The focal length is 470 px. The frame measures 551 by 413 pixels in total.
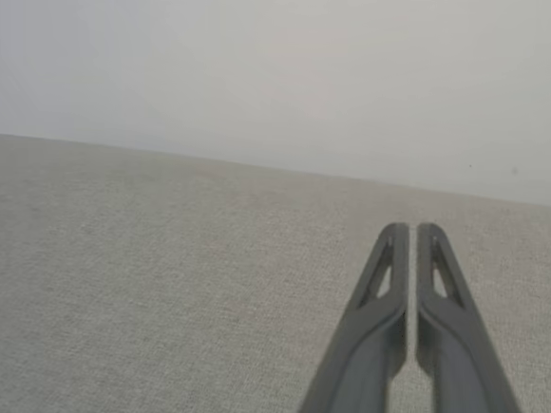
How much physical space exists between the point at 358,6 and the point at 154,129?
0.40 meters

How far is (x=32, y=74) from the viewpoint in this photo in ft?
2.92

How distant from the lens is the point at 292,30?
665mm

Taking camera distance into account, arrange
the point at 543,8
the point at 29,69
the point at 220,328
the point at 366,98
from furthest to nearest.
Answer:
1. the point at 29,69
2. the point at 366,98
3. the point at 543,8
4. the point at 220,328

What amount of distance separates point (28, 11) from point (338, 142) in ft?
1.73

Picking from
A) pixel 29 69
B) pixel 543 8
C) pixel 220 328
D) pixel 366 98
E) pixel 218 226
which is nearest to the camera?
pixel 220 328

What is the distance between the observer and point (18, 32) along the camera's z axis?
2.835 feet

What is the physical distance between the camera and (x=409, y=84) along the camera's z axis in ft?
2.05

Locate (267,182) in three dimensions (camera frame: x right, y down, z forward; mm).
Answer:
(-7, -24, 483)

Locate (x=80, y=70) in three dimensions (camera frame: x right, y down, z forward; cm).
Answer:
(-30.3, -21.9, 84.8)

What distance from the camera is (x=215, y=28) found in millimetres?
713

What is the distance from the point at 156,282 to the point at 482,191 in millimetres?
493

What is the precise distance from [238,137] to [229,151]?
32mm

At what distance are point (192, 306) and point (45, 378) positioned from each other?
80 mm

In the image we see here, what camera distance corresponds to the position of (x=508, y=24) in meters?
0.54

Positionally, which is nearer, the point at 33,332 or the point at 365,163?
the point at 33,332

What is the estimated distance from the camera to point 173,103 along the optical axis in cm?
80.3

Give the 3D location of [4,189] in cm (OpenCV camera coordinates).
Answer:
(-23.6, -1.6, 49.3)

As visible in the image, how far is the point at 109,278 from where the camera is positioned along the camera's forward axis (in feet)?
1.16

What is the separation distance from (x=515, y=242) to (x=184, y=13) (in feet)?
1.90

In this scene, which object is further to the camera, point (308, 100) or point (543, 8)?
point (308, 100)

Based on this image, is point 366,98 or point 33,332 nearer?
point 33,332

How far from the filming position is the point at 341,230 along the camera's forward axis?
382 mm
